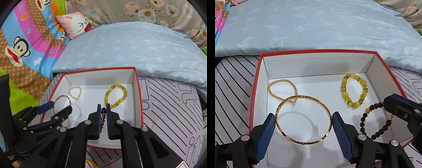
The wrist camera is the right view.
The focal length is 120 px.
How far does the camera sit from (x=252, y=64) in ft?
0.772

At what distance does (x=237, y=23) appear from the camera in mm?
289

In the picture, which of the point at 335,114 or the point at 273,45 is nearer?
the point at 335,114

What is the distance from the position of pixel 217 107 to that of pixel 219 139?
0.064 meters

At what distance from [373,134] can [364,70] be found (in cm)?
14.2

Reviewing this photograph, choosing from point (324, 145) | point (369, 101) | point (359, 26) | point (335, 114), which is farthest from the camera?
point (359, 26)

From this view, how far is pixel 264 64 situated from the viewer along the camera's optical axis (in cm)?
18.7

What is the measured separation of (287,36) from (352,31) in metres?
0.193

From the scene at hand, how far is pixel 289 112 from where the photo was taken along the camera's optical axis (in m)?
0.185

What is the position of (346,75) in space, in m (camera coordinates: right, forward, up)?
(0.059, 0.245, 0.018)

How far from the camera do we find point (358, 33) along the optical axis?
32.4 cm

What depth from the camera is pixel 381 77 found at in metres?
0.217

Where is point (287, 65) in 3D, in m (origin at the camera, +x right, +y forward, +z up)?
(-0.054, 0.203, 0.033)

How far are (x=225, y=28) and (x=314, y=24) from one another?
0.959 ft

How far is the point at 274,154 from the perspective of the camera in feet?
0.456

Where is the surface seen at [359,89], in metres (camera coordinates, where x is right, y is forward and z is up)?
(0.084, 0.235, -0.010)

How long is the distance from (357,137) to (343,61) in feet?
0.556

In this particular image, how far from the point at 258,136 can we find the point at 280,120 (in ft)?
0.337

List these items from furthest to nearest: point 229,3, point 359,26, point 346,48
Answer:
1. point 229,3
2. point 359,26
3. point 346,48

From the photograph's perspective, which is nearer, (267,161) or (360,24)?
(267,161)

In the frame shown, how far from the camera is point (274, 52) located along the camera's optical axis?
0.590ft

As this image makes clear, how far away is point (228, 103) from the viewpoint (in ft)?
0.558

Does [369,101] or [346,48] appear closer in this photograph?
[369,101]
